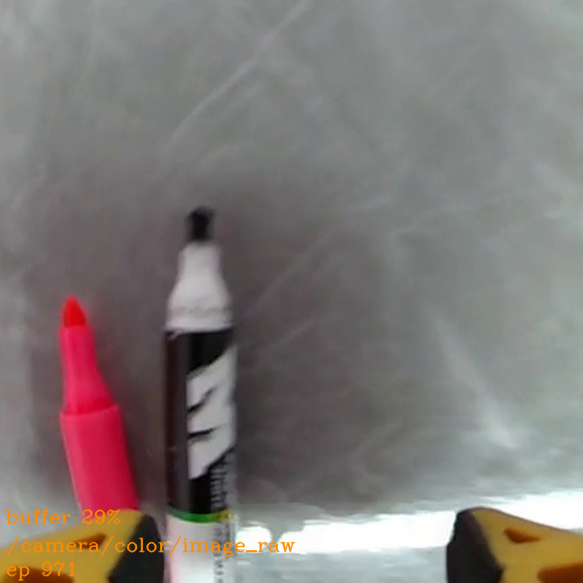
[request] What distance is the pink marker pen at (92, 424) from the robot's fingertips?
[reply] Distance is 6.2 cm.
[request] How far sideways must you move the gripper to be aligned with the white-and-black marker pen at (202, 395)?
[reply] Estimate: 2.5 cm left.
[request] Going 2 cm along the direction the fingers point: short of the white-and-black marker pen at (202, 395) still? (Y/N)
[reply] Y.
